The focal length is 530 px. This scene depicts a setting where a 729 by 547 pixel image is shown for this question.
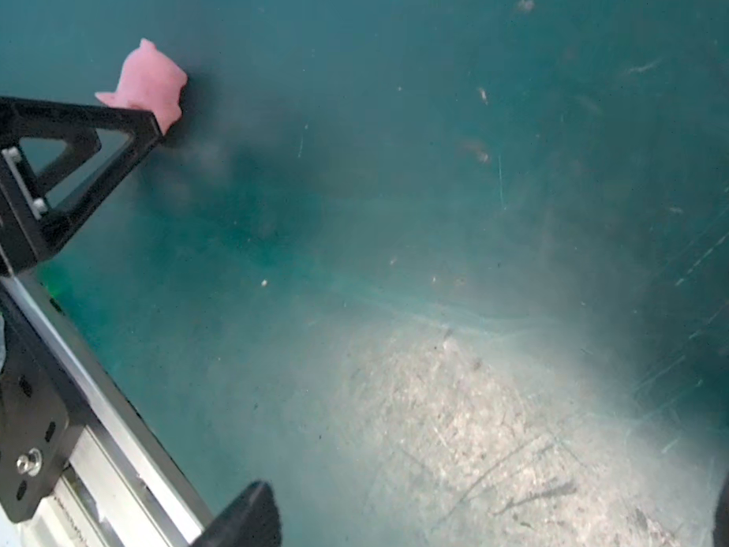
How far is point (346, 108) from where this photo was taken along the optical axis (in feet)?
0.835

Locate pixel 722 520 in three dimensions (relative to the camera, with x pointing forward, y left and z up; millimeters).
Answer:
(92, -67, -44)

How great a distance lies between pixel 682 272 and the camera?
0.166 m

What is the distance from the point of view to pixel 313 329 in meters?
0.256

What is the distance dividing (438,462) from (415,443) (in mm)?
12

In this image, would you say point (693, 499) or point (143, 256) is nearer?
point (693, 499)

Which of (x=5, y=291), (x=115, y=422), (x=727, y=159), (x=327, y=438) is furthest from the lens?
(x=5, y=291)

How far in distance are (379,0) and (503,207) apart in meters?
0.118

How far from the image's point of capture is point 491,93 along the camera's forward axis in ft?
0.694

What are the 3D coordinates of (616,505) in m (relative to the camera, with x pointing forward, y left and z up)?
(0.175, -0.086, -0.074)

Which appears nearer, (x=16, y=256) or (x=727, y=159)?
(x=727, y=159)

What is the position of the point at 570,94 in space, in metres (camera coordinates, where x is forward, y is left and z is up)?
(0.192, -0.081, 0.066)

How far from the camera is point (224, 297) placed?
0.288m

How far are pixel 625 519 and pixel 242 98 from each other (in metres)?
0.255

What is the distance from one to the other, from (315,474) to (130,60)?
221 millimetres

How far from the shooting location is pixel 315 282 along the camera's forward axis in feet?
0.842

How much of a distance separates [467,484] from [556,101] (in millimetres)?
143

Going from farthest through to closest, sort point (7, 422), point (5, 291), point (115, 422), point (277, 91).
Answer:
1. point (5, 291)
2. point (7, 422)
3. point (115, 422)
4. point (277, 91)

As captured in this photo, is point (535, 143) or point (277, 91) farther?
point (277, 91)

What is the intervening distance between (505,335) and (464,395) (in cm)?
2.8

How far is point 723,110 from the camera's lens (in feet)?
0.524

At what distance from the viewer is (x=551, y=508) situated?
188mm

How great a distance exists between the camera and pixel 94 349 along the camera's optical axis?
13.39 inches
